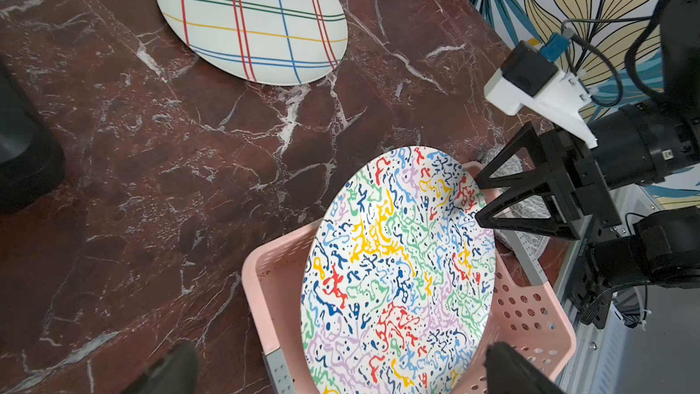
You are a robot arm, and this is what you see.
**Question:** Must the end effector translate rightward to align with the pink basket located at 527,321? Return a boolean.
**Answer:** true

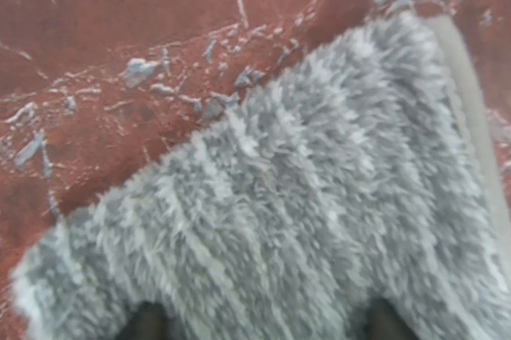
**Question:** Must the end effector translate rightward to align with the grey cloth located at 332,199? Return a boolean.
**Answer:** true

